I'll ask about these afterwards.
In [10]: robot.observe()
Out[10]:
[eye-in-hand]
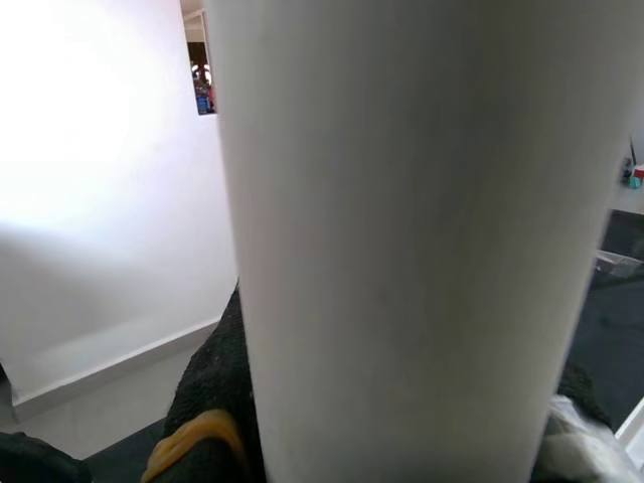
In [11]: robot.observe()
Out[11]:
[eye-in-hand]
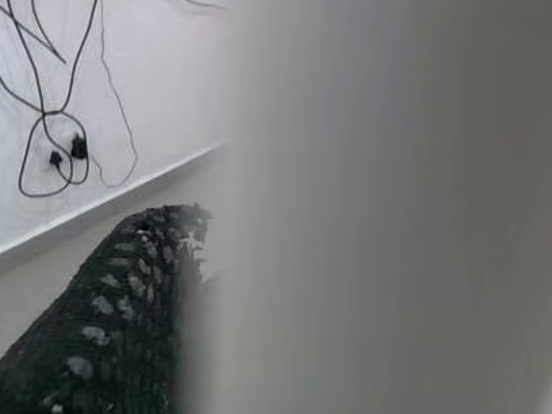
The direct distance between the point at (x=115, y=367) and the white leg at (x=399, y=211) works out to 3.8 centimeters.
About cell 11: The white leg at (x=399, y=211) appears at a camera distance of 6.1 centimeters.
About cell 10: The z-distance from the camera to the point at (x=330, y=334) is 5.5 centimeters.
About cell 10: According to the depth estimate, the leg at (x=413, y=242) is 4.8 centimeters from the camera.
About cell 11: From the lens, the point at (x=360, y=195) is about 6.1 centimeters away.
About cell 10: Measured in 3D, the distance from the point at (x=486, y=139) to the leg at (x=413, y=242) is 1.4 centimeters.
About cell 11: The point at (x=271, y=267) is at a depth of 6.6 centimeters.
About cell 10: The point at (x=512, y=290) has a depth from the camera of 5.0 centimeters.
